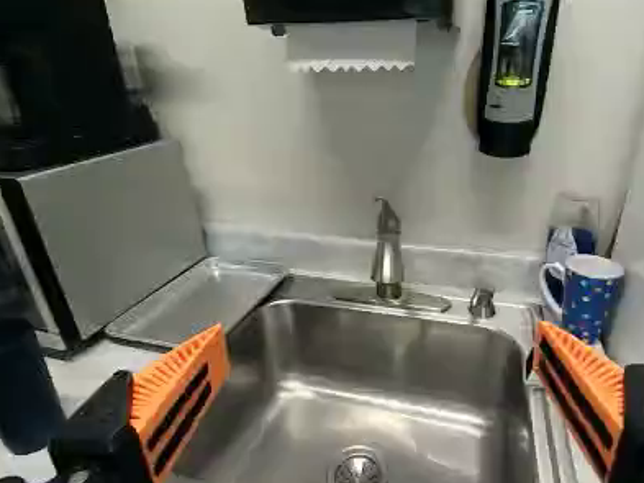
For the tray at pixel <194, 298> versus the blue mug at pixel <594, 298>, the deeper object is the tray.
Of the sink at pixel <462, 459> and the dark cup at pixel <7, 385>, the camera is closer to the dark cup.
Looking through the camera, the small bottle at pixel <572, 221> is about 0.678 m away.
